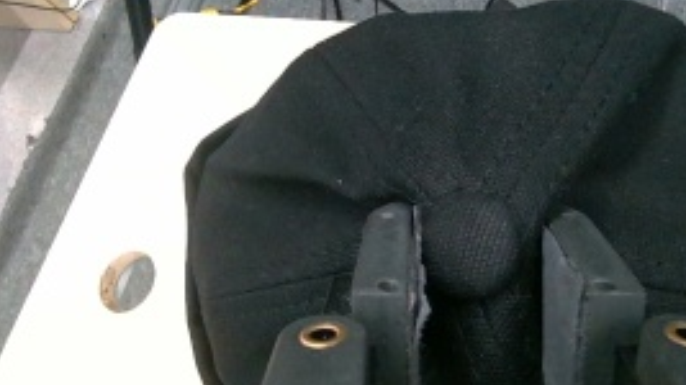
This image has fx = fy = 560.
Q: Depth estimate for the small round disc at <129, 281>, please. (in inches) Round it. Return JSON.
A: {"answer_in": 17}
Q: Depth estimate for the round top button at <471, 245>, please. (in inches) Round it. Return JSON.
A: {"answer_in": 4}
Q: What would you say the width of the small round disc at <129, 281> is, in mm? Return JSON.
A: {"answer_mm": 50}
